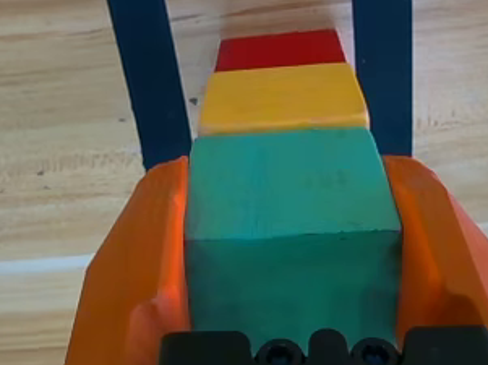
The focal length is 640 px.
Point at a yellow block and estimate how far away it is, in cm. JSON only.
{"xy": [308, 94], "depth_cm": 15.6}
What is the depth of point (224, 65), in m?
0.199
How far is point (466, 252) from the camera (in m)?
0.105
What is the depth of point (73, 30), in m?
0.221
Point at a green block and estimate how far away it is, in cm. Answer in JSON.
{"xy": [291, 216], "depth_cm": 12.0}
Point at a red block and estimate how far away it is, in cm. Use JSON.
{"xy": [291, 49], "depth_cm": 20.5}
